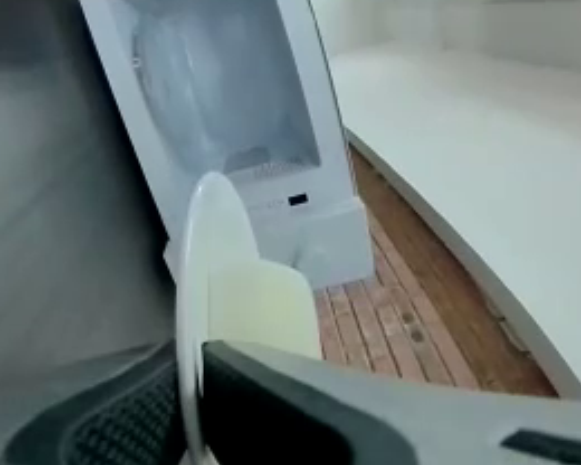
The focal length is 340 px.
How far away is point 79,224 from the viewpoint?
25.1cm

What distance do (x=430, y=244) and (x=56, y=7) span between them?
1.285 meters

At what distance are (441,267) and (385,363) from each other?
403mm

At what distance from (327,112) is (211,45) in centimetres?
32.6

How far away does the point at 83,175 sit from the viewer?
26.9 cm

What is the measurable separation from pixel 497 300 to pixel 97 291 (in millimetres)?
1006

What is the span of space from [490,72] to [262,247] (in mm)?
2697

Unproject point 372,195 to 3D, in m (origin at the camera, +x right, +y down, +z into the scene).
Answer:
(0.380, -0.165, 1.611)

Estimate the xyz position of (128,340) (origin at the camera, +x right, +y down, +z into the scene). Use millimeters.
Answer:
(-150, 111, 300)

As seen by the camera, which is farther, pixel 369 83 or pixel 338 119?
pixel 369 83

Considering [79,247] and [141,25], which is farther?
[141,25]

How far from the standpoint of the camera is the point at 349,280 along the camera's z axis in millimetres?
430

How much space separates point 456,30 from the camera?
302.0 cm

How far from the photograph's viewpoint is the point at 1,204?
0.533 feet

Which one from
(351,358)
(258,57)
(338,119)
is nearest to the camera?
(338,119)

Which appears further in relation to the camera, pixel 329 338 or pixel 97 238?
pixel 329 338

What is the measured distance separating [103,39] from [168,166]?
0.558 feet

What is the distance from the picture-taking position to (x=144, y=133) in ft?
1.157

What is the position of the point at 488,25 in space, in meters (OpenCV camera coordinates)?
(1.840, -1.690, 2.598)

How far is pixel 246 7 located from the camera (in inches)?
20.29

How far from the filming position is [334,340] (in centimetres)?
101.9

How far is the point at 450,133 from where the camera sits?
5.452 ft

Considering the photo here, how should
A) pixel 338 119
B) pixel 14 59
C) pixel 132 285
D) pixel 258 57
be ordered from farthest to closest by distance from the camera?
pixel 258 57, pixel 338 119, pixel 132 285, pixel 14 59
